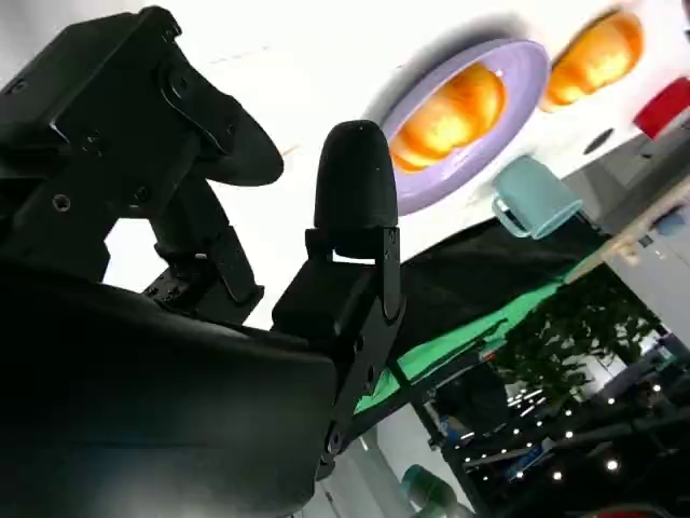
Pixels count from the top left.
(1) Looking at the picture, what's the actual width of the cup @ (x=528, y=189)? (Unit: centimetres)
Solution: About 10.9 cm, judging by the image.
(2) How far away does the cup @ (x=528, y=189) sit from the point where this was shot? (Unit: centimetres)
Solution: The camera is 55.4 cm from the cup @ (x=528, y=189).
